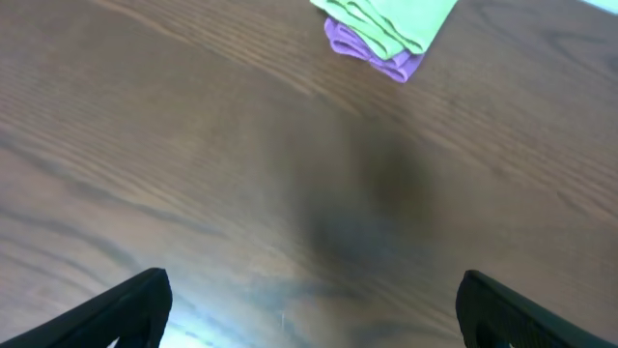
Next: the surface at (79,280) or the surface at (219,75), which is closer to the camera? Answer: the surface at (79,280)
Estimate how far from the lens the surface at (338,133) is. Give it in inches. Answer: 13.6 inches
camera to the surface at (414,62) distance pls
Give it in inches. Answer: 14.8 inches
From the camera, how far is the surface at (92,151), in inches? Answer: 12.0 inches
